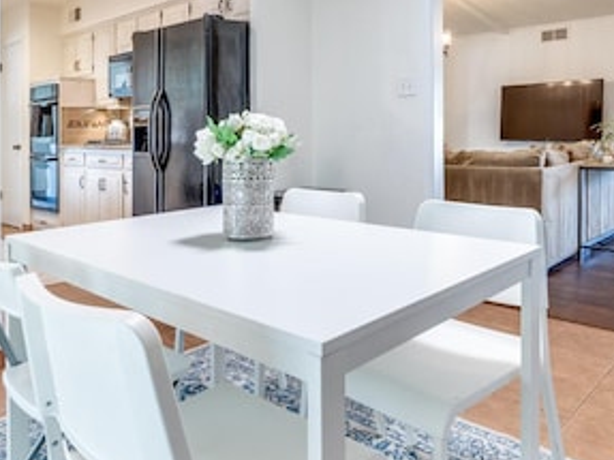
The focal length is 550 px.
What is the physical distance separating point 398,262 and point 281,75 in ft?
8.76

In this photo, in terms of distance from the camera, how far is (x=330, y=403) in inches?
33.2

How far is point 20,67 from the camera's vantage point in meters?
6.00

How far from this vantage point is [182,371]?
1524 mm

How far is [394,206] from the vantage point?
3.52 metres

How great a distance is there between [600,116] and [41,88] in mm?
6678

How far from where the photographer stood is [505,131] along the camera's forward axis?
775 centimetres

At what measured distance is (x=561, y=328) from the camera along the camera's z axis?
290 cm

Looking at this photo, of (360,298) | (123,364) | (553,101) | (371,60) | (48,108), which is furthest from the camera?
(553,101)

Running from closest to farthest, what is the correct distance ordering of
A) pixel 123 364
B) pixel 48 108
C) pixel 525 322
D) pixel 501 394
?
pixel 123 364 → pixel 525 322 → pixel 501 394 → pixel 48 108

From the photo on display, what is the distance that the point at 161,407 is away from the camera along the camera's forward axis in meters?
0.70

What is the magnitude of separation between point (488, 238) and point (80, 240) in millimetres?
1175

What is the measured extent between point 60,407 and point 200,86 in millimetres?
2783

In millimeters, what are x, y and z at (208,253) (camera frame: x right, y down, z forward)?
(-241, 47, 1397)

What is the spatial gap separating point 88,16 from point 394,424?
5.31 m

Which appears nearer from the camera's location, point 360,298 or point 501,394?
point 360,298

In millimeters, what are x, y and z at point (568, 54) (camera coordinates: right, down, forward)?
(3591, -2429, 7191)

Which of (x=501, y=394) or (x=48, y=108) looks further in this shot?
(x=48, y=108)

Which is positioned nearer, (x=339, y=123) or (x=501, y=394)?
(x=501, y=394)

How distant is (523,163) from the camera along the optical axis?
390cm

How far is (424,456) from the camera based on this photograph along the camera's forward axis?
1.84 meters

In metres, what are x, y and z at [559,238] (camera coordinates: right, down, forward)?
(1.87, 0.04, 4.09)

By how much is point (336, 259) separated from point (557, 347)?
1.81m
